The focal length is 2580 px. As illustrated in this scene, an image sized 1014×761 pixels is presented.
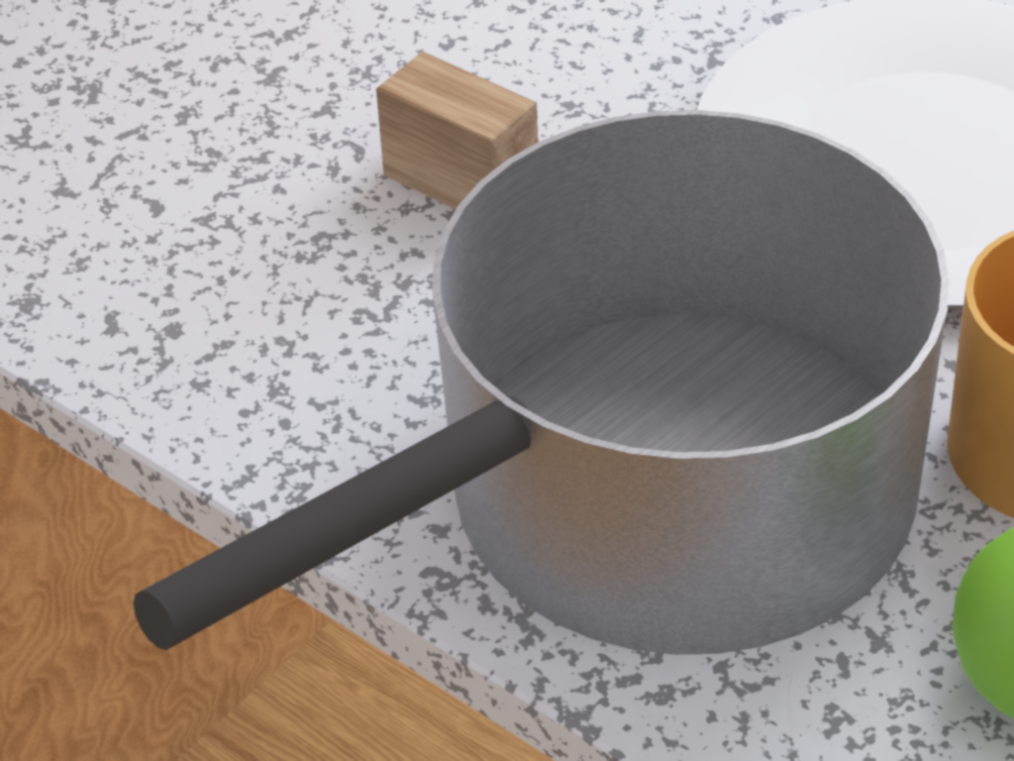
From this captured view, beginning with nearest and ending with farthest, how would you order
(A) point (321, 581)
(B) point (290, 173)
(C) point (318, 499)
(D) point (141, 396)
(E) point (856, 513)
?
(C) point (318, 499) < (E) point (856, 513) < (A) point (321, 581) < (D) point (141, 396) < (B) point (290, 173)

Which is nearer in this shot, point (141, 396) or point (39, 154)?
point (141, 396)

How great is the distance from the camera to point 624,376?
112.0cm

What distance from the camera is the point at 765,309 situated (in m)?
1.133

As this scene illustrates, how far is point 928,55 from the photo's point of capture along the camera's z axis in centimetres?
126.7

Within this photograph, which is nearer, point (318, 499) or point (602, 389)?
point (318, 499)

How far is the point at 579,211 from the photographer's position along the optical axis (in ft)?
3.588

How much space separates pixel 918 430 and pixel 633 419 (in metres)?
0.148

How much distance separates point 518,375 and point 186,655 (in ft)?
2.330

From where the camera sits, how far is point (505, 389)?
1116 mm

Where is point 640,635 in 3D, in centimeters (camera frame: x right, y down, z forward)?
(5.2, 10.0, 100.9)

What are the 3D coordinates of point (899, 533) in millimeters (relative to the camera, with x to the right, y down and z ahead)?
(157, 61, 1033)

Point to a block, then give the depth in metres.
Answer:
(449, 128), 1.173 metres

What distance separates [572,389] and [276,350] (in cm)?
13.5

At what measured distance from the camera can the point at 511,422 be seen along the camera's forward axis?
94.9cm

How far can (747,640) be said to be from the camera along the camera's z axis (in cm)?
101.0

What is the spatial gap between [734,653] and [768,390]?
0.470 feet

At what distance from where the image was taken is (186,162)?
1240 mm
